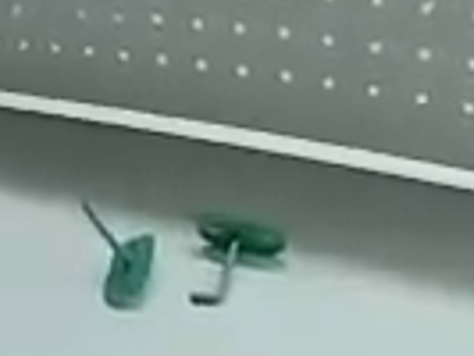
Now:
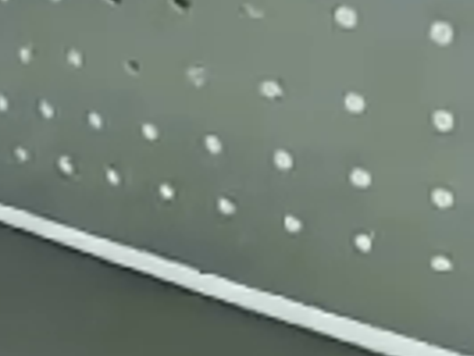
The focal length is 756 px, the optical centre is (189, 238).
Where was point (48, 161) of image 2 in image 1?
out of view
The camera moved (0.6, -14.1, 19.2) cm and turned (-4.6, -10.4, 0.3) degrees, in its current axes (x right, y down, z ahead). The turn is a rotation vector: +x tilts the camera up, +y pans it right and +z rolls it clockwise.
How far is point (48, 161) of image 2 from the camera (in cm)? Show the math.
In image 1: out of view, so can't triangulate
Depth by eye ≈ 30.9 cm
